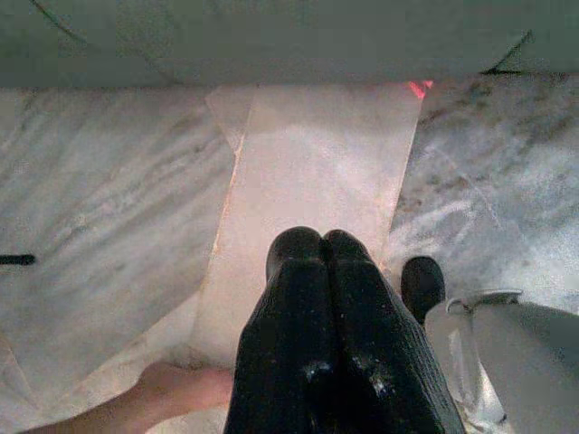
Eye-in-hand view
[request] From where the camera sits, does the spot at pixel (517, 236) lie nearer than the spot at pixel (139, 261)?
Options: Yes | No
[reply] Yes
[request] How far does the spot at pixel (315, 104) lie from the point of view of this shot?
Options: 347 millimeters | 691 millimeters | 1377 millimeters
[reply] 691 millimeters
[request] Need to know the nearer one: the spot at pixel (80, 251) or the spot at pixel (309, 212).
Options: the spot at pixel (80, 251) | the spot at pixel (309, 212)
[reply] the spot at pixel (309, 212)
